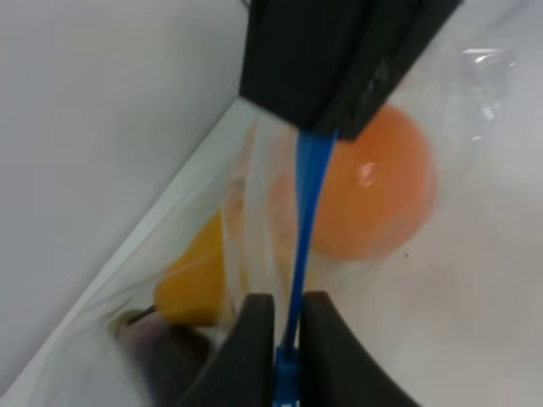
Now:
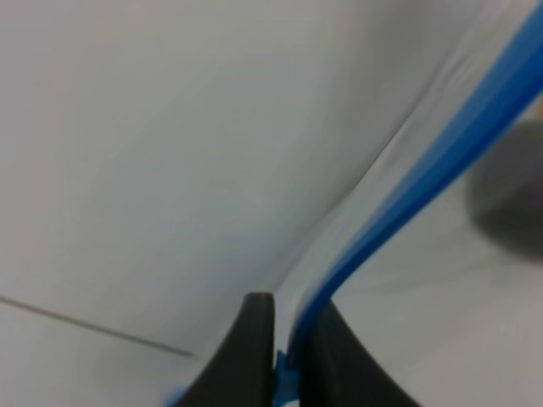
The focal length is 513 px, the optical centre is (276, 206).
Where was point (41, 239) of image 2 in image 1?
out of view
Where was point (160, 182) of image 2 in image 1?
out of view
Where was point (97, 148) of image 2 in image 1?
out of view
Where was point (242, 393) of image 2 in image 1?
on the gripper
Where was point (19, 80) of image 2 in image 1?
out of view
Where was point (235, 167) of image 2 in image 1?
out of view
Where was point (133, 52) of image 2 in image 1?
out of view
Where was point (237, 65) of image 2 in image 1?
out of view
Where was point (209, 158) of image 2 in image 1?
out of view
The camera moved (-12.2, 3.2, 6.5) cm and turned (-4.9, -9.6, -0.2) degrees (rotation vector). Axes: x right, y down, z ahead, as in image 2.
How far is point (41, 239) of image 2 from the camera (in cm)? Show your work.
Same point in image 1: out of view, so can't triangulate
Depth by eye ≈ 33.8 cm
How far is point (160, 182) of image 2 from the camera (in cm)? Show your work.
Same point in image 1: out of view, so can't triangulate
Depth by eye ≈ 34.7 cm
